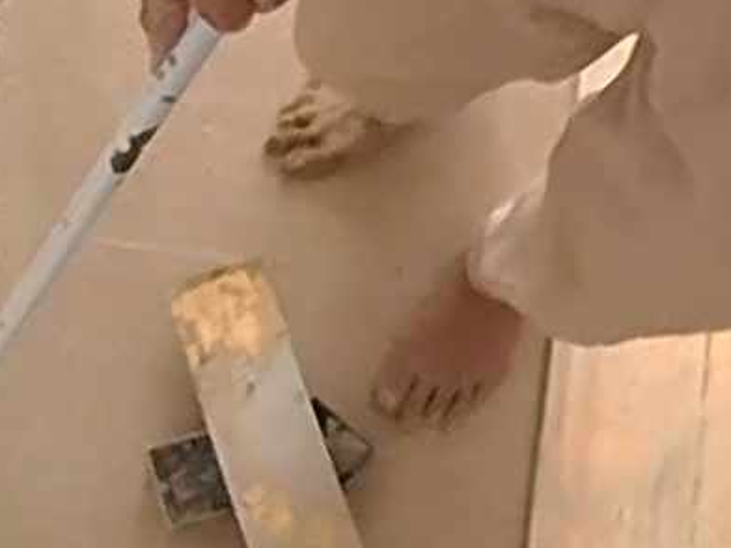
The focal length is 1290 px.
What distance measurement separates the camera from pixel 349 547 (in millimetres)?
1072

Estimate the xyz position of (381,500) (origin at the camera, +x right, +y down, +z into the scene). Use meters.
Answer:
(0.014, 0.200, 1.138)

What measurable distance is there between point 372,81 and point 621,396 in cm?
52.2

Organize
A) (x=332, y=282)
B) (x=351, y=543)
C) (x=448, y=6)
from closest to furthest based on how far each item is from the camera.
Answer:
(x=448, y=6), (x=351, y=543), (x=332, y=282)

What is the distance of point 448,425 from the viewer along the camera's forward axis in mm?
1164

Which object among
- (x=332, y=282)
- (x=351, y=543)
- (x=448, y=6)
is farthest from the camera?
(x=332, y=282)

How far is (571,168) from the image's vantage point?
30.38 inches

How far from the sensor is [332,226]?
1.199 m

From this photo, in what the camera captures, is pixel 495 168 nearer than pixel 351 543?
No

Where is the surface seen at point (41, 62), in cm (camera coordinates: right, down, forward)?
(-30.3, -19.9, 118.9)

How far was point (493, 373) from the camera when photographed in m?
1.174

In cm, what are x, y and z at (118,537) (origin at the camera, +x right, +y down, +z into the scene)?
(-22.0, 23.6, 113.5)

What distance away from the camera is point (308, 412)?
1.109 meters

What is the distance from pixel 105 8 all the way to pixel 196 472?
444 mm

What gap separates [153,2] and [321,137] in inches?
23.87

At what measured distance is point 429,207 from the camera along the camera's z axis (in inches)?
47.51

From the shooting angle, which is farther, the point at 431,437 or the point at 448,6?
the point at 431,437

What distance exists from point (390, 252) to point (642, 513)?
320 mm

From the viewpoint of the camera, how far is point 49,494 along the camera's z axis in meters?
1.128

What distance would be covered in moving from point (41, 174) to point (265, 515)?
0.377 metres

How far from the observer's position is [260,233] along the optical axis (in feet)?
3.899

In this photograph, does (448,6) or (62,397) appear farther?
(62,397)

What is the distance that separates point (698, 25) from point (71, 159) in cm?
82.8
